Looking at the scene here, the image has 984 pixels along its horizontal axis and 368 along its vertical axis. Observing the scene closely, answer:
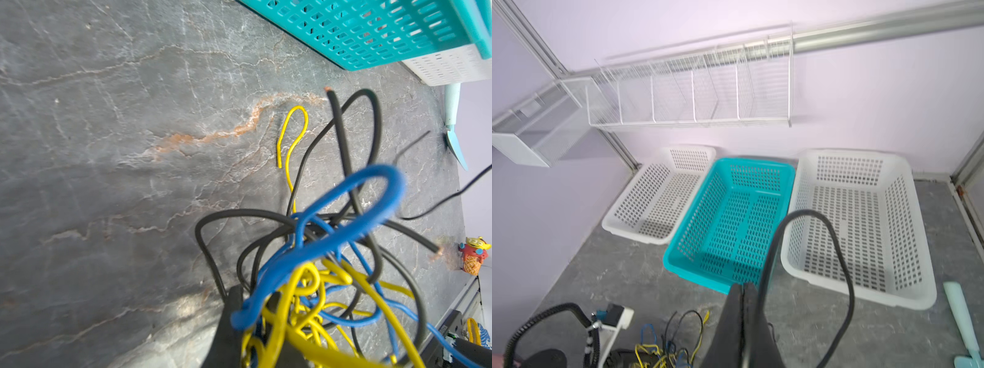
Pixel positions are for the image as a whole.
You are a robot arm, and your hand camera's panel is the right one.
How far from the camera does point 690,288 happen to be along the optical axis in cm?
55.5

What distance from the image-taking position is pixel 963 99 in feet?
1.479

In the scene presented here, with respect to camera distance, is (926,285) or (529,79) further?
(529,79)

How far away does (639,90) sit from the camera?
2.159 ft

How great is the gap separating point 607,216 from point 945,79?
3.030 ft

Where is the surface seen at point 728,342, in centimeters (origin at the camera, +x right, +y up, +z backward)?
(-0.3, -4.5, -6.4)

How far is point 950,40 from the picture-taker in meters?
0.383

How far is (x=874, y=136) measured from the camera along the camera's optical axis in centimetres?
57.6

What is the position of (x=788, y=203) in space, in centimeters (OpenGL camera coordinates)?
(12.5, -4.4, -51.9)

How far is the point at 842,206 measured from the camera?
58.7 cm

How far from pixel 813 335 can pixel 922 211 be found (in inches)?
16.05

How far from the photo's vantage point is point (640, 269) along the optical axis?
62.5 centimetres

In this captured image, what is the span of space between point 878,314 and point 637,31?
84.3 cm

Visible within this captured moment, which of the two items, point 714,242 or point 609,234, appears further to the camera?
point 609,234

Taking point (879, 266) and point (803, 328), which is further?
point (879, 266)

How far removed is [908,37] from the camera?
399mm

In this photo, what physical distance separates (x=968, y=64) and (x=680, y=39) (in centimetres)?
63.8

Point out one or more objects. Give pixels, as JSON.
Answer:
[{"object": "black cable", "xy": [809, 214]}]
